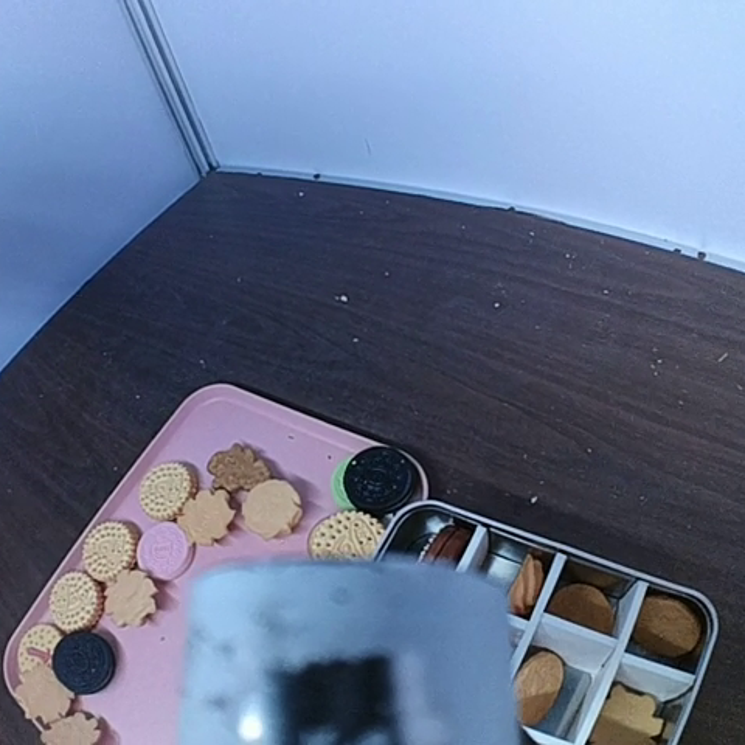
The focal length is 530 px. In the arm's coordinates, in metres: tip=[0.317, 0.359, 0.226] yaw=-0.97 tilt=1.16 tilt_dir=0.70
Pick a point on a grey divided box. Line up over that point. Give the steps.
Grey divided box: at (620, 663)
Going straight down, the gripper lands at: (455, 717)
Gap right in the picture ≈ 0.048 m
Gap up in the picture ≈ -0.009 m (measured in the arm's xy plane; from this camera angle, the point appears above the landing spot)
Picture right, in the arm's axes = (cos(yaw), sin(yaw)) = (cos(-0.97), sin(-0.97)) = (0.565, -0.825)
Picture up, in the arm's axes = (-sin(yaw), cos(yaw)) = (0.825, 0.565)
Move = gap right × picture right + gap up × picture up = 0.048 × (0.565, -0.825) + (-0.009) × (0.825, 0.565) = (0.020, -0.045) m
New position = tip + move = (0.317, 0.359) + (0.020, -0.045) = (0.337, 0.314) m
Length of the move = √(0.020² + (-0.045)²) = 0.049 m
Lined up already (within 0.02 m)? 0.049 ≥ 0.02, so no
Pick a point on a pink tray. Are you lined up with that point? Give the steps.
Pink tray: at (303, 449)
Going straight down, the gripper lands at: (455, 717)
Gap right in the picture ≈ -0.090 m
Gap up in the picture ≈ 0.192 m
Picture right, in the arm's axes = (cos(yaw), sin(yaw)) = (cos(-0.97), sin(-0.97)) = (0.565, -0.825)
Picture up, in the arm's axes = (-sin(yaw), cos(yaw)) = (0.825, 0.565)
Move = gap right × picture right + gap up × picture up = -0.090 × (0.565, -0.825) + 0.192 × (0.825, 0.565) = (0.108, 0.183) m
New position = tip + move = (0.317, 0.359) + (0.108, 0.183) = (0.425, 0.542) m
Length of the move = √(0.108² + 0.183²) = 0.212 m
Lined up (within 0.02 m)? 0.212 ≥ 0.02, so no
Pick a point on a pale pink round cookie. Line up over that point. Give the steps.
Pale pink round cookie: at (165, 547)
Going straight down, the gripper lands at: (455, 717)
Gap right in the picture ≈ -0.190 m
Gap up in the picture ≈ 0.118 m
Picture right, in the arm's axes = (cos(yaw), sin(yaw)) = (cos(-0.97), sin(-0.97)) = (0.565, -0.825)
Picture up, in the arm's axes = (-sin(yaw), cos(yaw)) = (0.825, 0.565)
Move = gap right × picture right + gap up × picture up = -0.190 × (0.565, -0.825) + 0.118 × (0.825, 0.565) = (-0.010, 0.223) m
New position = tip + move = (0.317, 0.359) + (-0.010, 0.223) = (0.307, 0.582) m
Length of the move = √((-0.010)² + 0.223²) = 0.223 m
Lined up already (within 0.02 m)? 0.223 ≥ 0.02, so no
